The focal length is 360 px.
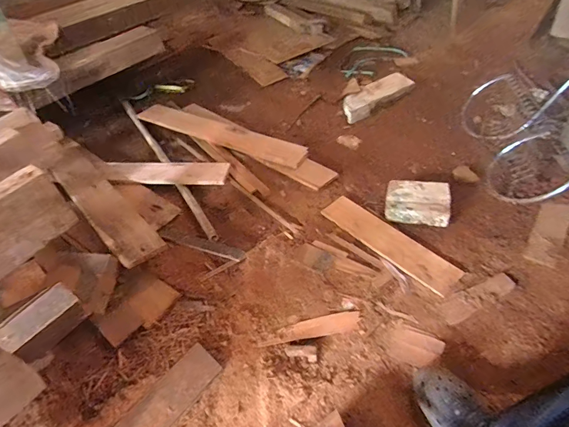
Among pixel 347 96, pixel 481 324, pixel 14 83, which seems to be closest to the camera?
pixel 481 324

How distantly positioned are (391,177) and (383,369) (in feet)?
2.063

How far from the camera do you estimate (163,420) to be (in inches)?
28.08

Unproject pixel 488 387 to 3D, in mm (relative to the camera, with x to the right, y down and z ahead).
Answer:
(431, 368, 760)

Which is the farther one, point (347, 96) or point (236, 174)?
point (347, 96)

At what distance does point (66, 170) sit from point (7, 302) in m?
0.546

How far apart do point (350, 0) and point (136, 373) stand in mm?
2381

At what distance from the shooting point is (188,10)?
5.653 feet

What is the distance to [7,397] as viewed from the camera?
507mm

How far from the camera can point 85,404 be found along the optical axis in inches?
29.53

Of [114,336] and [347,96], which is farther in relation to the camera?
[347,96]

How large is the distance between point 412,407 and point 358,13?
2.220 metres

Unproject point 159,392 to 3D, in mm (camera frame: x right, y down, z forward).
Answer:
(-262, 372, 750)

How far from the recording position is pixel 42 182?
69.7 cm

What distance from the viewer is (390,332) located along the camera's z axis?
2.772 ft

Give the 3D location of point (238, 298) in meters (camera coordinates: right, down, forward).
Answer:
(-0.120, 0.221, 0.936)

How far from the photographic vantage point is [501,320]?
84.5 cm

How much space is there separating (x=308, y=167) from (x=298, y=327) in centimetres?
56.6

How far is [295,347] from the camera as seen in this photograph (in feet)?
2.707

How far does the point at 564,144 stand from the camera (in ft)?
4.186

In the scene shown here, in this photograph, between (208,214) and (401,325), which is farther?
(208,214)

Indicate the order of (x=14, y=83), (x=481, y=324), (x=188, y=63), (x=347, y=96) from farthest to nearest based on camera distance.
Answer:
(x=188, y=63) > (x=347, y=96) > (x=14, y=83) > (x=481, y=324)

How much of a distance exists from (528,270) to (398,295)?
13.85 inches
